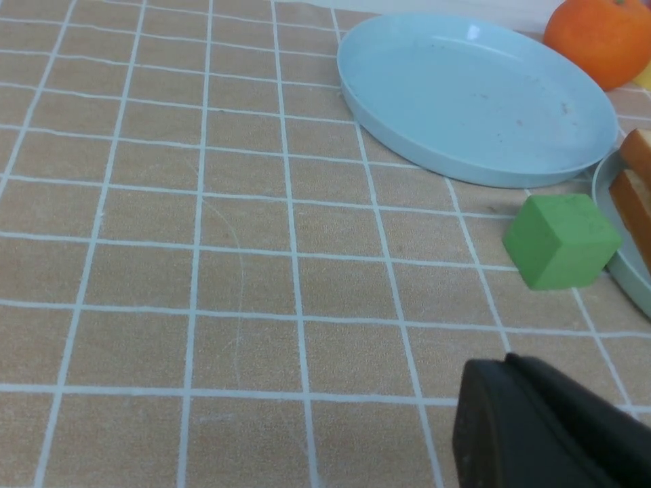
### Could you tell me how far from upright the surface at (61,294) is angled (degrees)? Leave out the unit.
90

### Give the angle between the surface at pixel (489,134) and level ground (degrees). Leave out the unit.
1

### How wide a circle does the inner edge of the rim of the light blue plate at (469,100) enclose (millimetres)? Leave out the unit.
171

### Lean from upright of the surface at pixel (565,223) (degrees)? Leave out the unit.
88

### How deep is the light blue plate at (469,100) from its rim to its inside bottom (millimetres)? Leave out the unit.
17

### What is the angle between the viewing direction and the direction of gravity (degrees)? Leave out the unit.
46

